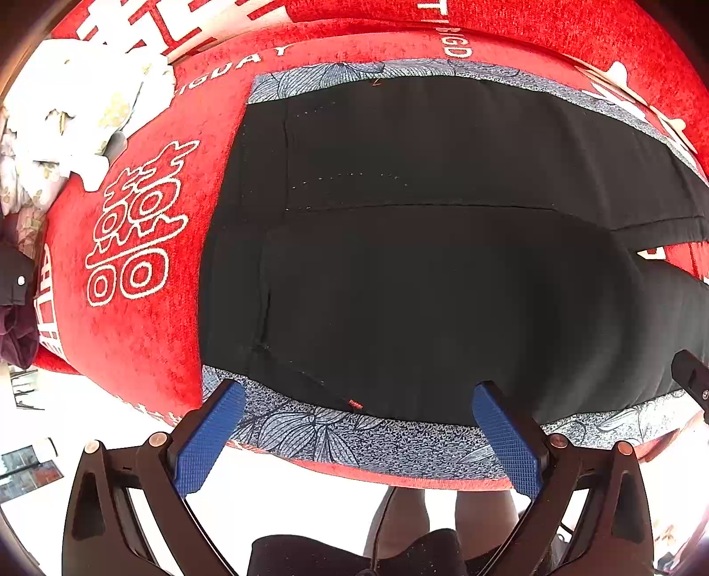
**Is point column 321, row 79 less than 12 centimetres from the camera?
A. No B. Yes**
A

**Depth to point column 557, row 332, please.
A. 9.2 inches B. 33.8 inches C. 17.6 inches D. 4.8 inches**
D

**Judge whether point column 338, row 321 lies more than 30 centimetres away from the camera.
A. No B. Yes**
A

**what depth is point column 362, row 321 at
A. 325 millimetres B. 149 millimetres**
B

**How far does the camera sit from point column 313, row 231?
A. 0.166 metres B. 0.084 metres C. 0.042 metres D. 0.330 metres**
A

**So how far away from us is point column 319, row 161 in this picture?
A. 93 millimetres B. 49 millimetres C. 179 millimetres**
C

